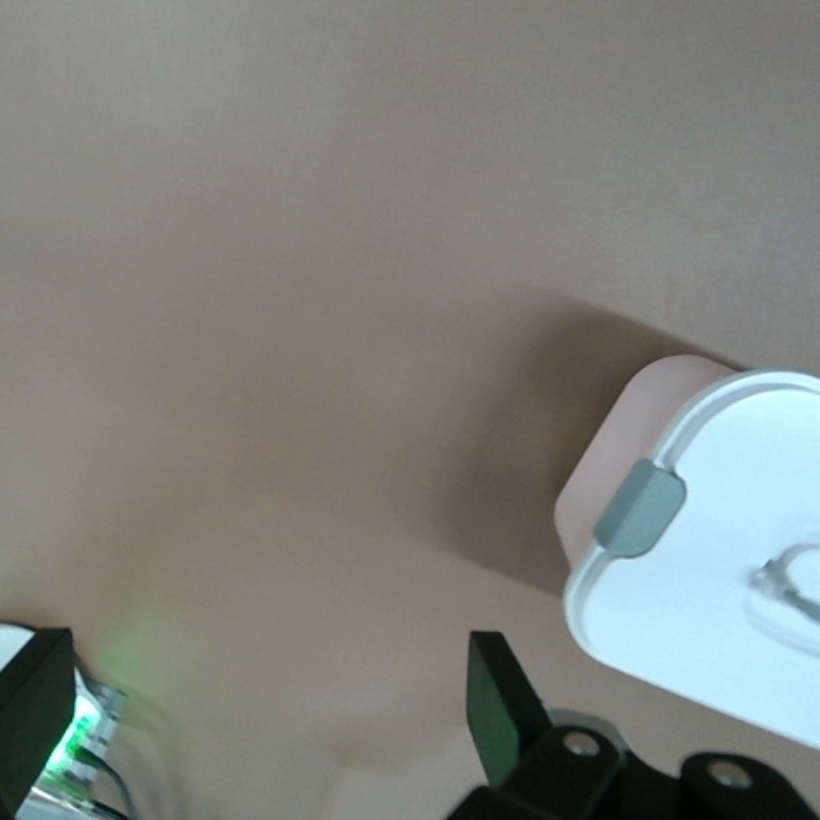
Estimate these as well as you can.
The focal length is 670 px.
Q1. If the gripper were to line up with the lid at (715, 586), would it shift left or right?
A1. Right

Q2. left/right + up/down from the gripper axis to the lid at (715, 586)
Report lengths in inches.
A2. 11.1 in to the right; 3.1 in down

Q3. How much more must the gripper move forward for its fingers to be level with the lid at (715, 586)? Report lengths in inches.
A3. About 11.0 in

